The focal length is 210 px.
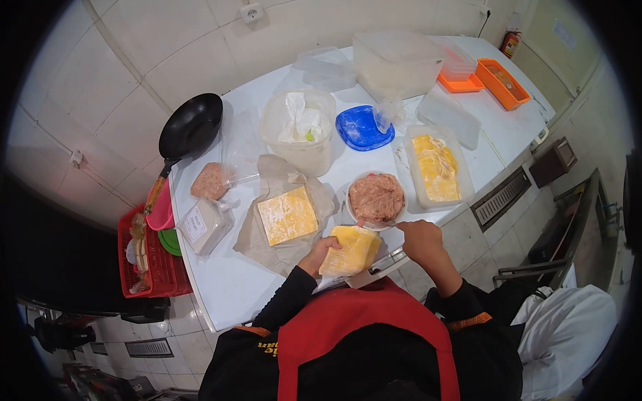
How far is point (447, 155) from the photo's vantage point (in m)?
0.544

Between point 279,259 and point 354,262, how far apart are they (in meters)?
0.188

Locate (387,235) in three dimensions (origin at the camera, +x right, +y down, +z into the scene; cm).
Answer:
(16.8, 8.7, 50.6)

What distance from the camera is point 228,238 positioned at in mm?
548

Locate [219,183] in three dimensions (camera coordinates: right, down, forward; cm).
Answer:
(-29.5, -5.0, 55.6)

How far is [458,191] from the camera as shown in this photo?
51.9 centimetres

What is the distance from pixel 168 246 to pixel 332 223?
3.635ft

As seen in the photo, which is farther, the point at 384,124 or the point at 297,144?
the point at 384,124

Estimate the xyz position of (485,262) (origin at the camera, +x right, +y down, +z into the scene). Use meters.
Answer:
(1.339, 0.504, 1.251)

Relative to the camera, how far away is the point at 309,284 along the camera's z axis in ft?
1.372

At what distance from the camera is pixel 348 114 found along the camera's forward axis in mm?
619

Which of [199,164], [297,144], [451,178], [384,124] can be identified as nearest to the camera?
[297,144]

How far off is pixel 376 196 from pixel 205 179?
49.8 cm

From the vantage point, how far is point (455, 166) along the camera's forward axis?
537 millimetres

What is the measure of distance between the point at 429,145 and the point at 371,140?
0.588 ft

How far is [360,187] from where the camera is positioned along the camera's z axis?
0.491 m

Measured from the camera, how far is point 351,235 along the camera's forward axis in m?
0.434

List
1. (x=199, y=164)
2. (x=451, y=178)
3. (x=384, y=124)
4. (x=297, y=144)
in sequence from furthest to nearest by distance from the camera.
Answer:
(x=199, y=164), (x=384, y=124), (x=451, y=178), (x=297, y=144)

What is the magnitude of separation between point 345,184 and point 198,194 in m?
0.438

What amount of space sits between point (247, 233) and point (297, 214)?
0.132 meters

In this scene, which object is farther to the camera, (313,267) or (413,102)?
(413,102)

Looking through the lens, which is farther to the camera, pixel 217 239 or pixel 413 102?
pixel 413 102

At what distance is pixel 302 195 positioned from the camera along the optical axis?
51.1 centimetres
